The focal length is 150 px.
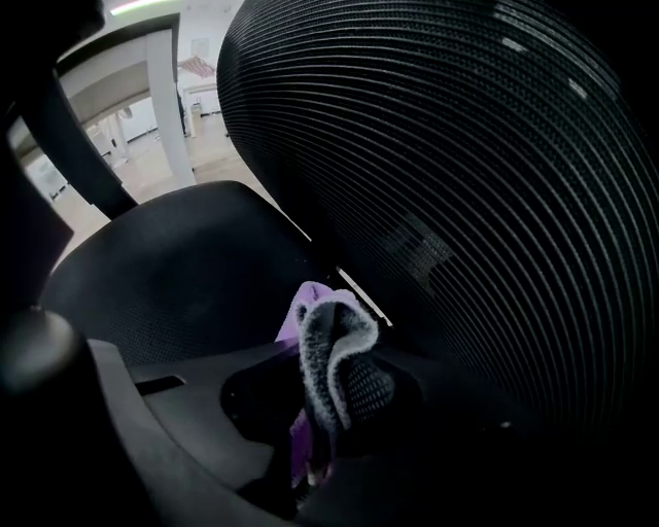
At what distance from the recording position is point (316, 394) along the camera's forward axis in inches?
2.94

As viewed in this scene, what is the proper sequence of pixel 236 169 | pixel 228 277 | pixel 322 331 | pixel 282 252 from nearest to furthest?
pixel 322 331 < pixel 228 277 < pixel 282 252 < pixel 236 169

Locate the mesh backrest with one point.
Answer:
(474,166)

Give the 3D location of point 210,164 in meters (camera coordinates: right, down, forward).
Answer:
(-1.062, -0.864, 1.036)

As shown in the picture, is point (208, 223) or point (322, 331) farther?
point (208, 223)

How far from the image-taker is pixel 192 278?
10.8 cm

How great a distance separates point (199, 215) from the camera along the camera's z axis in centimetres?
13.7

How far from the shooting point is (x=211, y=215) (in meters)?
0.143

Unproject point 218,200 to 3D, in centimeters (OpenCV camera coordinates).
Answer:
(-13.4, -7.4, 15.6)

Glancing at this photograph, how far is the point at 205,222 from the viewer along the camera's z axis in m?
0.137

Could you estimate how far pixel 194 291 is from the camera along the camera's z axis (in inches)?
4.09

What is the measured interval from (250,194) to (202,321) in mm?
164

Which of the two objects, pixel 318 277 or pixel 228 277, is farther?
pixel 318 277

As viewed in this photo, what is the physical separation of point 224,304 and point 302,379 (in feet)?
0.287

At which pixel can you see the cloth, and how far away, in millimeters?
(326, 340), 88 millimeters

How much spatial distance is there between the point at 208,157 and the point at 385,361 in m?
1.892

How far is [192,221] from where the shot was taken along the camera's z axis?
0.429ft

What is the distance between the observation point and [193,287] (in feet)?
0.345

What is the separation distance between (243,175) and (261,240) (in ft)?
3.985
